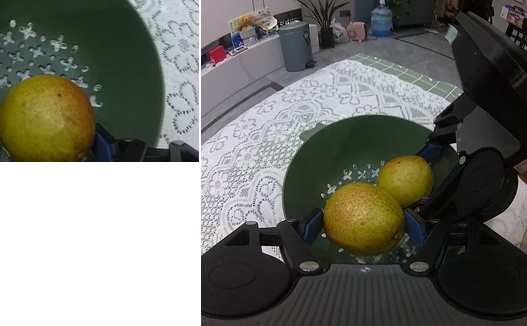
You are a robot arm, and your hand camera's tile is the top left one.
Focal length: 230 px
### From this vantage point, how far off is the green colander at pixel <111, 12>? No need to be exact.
approximately 17 cm

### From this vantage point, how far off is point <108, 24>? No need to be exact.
approximately 17 cm

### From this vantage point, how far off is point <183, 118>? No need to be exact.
approximately 23 cm

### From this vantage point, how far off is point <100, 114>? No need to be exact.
approximately 19 cm

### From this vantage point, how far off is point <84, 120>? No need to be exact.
approximately 12 cm

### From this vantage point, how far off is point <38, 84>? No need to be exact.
approximately 12 cm

